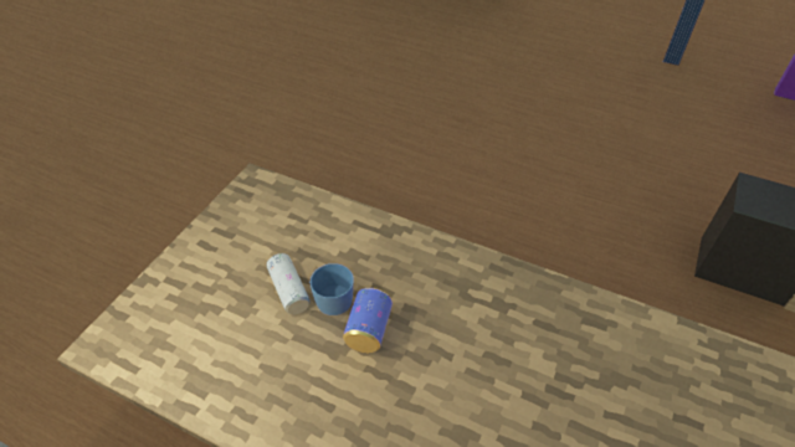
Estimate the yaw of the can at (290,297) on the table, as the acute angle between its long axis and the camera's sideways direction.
64°.
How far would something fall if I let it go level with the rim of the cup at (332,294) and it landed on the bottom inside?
65 millimeters.
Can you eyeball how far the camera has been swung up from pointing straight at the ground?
43°.
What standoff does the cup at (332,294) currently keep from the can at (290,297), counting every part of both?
10 millimeters.
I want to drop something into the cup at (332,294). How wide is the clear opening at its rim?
84 millimeters.
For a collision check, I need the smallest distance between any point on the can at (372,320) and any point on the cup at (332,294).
11 millimeters.
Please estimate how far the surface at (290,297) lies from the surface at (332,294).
99 millimeters.
